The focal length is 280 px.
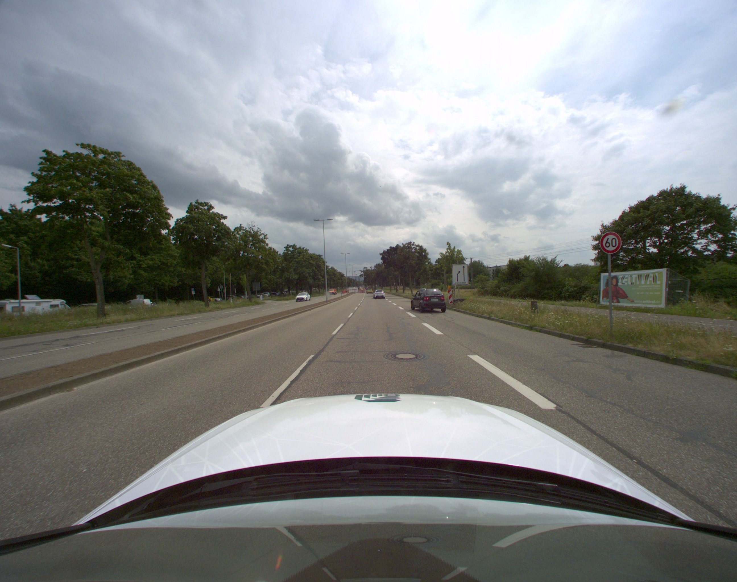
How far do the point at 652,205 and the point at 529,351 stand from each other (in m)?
33.1

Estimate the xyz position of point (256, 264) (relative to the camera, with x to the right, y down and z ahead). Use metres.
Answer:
(-18.07, -3.78, 42.55)

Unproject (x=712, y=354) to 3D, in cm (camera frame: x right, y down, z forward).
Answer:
(643, 122, 523)

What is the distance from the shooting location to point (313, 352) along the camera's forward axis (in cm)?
692

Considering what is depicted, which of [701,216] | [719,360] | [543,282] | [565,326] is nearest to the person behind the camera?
[719,360]

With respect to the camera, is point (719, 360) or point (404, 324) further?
point (404, 324)

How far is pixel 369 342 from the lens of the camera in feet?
27.1

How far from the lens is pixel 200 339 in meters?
8.47

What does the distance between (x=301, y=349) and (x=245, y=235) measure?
128 ft

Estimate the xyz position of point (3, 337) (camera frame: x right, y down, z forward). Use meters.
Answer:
(-17.17, 2.20, 12.81)

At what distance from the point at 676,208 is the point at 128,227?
1940 inches

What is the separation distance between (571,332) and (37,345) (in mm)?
18598

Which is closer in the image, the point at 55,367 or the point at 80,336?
the point at 55,367

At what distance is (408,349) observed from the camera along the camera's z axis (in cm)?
716

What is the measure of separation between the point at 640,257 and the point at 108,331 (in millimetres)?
42491

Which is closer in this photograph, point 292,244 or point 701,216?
point 701,216

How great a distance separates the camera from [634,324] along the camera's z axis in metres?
7.94

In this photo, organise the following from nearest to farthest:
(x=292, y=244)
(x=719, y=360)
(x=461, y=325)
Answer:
(x=719, y=360)
(x=461, y=325)
(x=292, y=244)

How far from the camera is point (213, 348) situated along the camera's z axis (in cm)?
766

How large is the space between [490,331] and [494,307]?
5663 mm

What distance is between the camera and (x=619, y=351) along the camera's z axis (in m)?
6.72

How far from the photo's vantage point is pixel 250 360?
6.34 meters

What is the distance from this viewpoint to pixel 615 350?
690 cm
